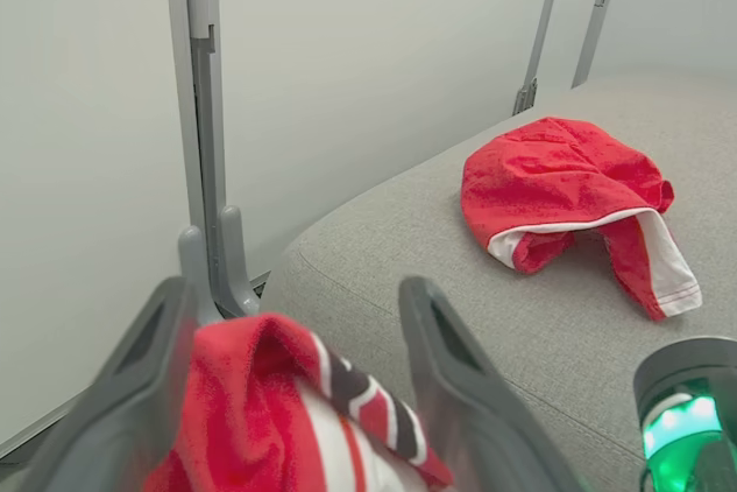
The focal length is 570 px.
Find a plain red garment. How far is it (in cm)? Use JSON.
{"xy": [562, 190], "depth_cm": 49.4}
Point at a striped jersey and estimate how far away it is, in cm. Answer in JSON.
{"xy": [248, 482], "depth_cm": 10.1}
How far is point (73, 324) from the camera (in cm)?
70.2
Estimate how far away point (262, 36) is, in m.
0.766
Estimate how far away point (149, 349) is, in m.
0.089
